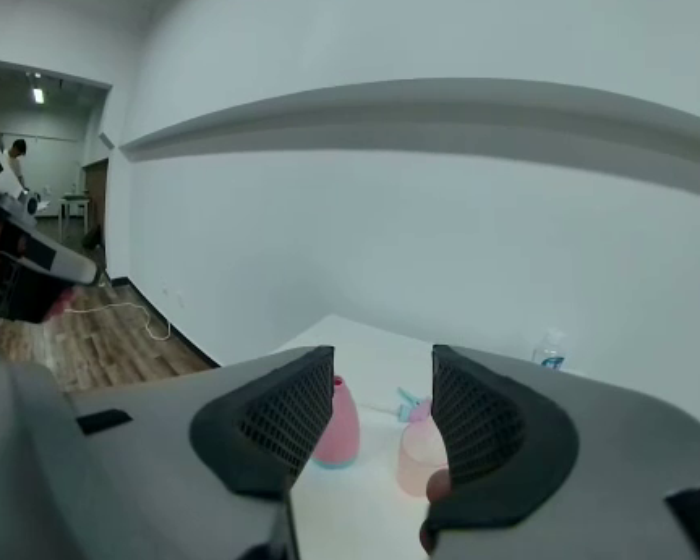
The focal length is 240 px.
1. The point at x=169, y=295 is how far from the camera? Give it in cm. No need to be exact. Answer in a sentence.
From the viewpoint of this photo, the point at x=169, y=295 is 177 centimetres away.
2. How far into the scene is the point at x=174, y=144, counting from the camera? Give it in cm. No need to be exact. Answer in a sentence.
The estimated depth of the point at x=174, y=144 from the camera is 146 centimetres.
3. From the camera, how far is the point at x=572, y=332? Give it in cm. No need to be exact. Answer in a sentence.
Measured from the camera, the point at x=572, y=332 is 54 centimetres away.
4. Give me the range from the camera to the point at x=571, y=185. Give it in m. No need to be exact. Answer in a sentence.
In camera coordinates, the point at x=571, y=185 has a depth of 0.46 metres.
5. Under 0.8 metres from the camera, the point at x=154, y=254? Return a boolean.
False
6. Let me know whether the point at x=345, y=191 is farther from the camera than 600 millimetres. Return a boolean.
True
